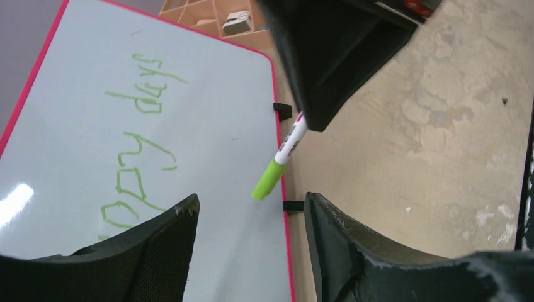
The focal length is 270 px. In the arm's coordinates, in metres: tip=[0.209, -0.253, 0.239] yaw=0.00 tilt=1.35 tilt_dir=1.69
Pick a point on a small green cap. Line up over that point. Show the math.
Small green cap: pixel (273, 173)
Where the gripper would land: (350, 252)
Offset right in the picture ≈ -0.012 m
Offset up in the picture ≈ 0.036 m
Picture right, in the arm's axes = (cos(yaw), sin(yaw)) = (cos(0.00), sin(0.00)) = (1.000, 0.000)
Picture up, in the arm's axes = (-sin(yaw), cos(yaw)) = (0.000, 1.000)
Move = offset right * picture right + offset up * picture up = -0.012 * (1.000, 0.000) + 0.036 * (0.000, 1.000) = (-0.012, 0.036) m
Target = tip + move = (0.209, -0.253) + (-0.012, 0.036) = (0.197, -0.217) m
Distance to move = sqrt((-0.012)^2 + 0.036^2) = 0.038 m
Lined up already (within 0.02 m)? 0.038 >= 0.02, so no
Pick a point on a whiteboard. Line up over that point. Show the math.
Whiteboard: pixel (145, 128)
Where the gripper would land: (350, 252)
Offset right in the picture ≈ -0.180 m
Offset up in the picture ≈ 0.127 m
Picture right, in the arm's axes = (cos(yaw), sin(yaw)) = (cos(0.00), sin(0.00)) = (1.000, 0.000)
Picture up, in the arm's axes = (-sin(yaw), cos(yaw)) = (0.000, 1.000)
Move = offset right * picture right + offset up * picture up = -0.180 * (1.000, 0.000) + 0.127 * (0.000, 1.000) = (-0.180, 0.127) m
Target = tip + move = (0.209, -0.253) + (-0.180, 0.127) = (0.029, -0.126) m
Distance to move = sqrt((-0.180)^2 + 0.127^2) = 0.220 m
Lined up already (within 0.02 m)? 0.220 >= 0.02, so no
